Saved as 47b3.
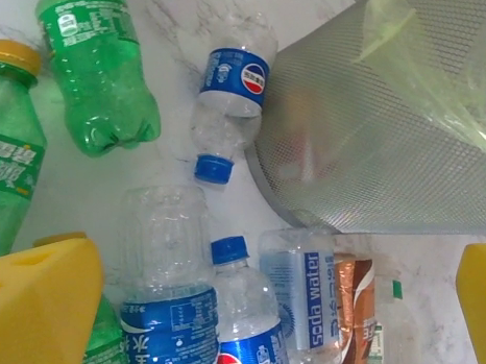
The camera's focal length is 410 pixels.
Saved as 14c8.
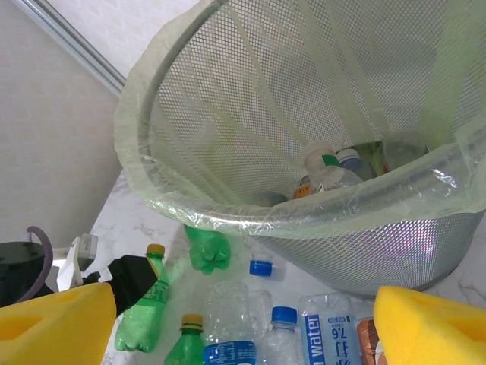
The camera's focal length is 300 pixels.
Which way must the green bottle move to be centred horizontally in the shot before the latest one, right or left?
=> right
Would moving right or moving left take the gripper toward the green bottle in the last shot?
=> left
